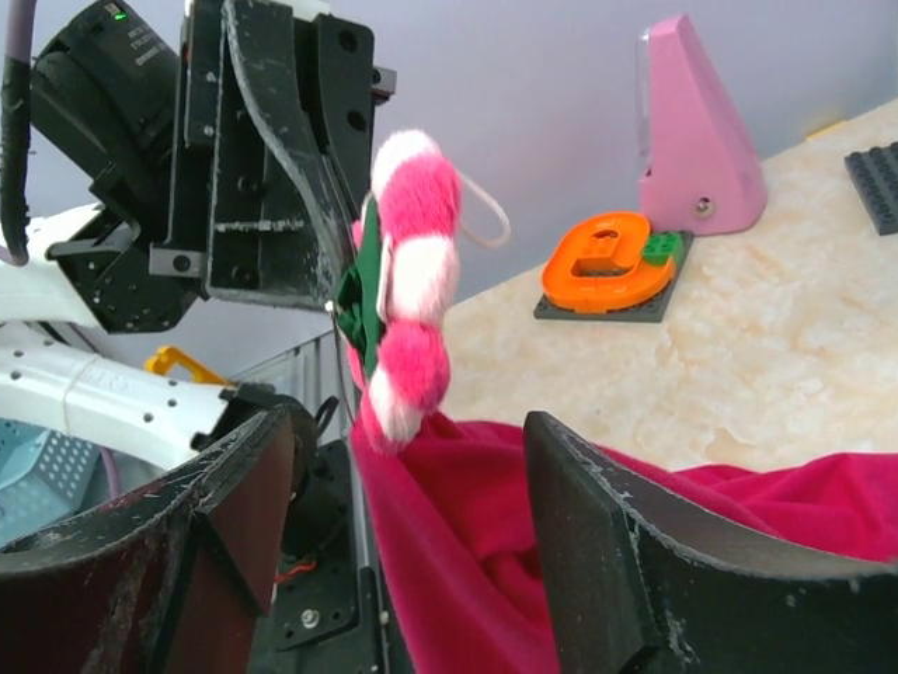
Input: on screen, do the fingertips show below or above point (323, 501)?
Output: Above
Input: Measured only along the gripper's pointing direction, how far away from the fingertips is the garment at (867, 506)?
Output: Roughly 6.3 cm
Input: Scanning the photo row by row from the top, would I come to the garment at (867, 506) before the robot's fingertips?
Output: No
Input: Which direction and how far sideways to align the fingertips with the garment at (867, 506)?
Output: 25.1 cm to the right
